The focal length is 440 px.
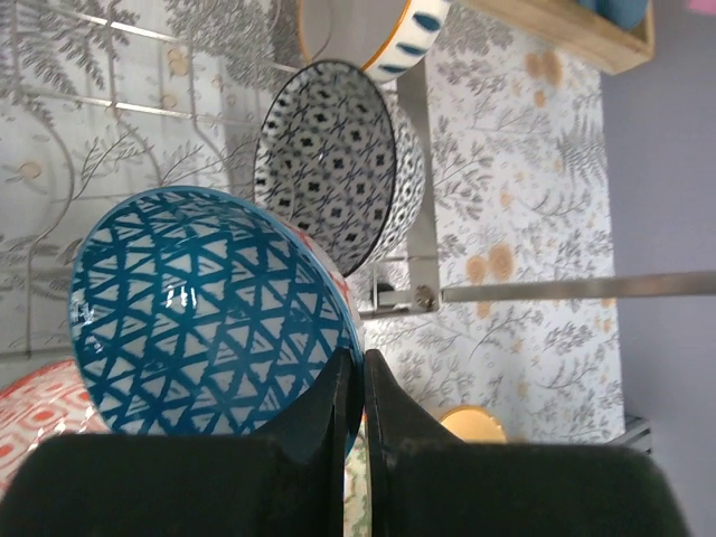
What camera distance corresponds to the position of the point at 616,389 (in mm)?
589

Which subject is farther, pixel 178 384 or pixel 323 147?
pixel 323 147

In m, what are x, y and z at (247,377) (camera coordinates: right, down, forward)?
(-0.046, 0.042, 0.177)

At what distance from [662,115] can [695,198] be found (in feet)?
0.395

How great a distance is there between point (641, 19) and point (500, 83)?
8.11 inches

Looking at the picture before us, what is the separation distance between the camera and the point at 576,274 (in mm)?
540

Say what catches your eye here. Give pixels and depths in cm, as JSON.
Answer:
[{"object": "blue-triangle bowl", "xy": [203, 314], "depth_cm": 18.0}]

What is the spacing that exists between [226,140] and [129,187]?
0.231 feet

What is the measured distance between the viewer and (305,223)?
25.0 cm

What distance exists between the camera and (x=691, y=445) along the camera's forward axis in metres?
0.580

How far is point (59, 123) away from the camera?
0.238 m

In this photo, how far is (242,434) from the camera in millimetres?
33

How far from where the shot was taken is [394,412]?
0.075 metres

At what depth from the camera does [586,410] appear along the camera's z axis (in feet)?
1.780

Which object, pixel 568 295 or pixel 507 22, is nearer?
pixel 568 295

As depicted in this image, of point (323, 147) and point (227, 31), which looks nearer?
point (323, 147)

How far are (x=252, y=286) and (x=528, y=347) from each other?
387mm

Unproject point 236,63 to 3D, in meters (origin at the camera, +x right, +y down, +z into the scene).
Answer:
(-0.085, -0.145, 0.298)
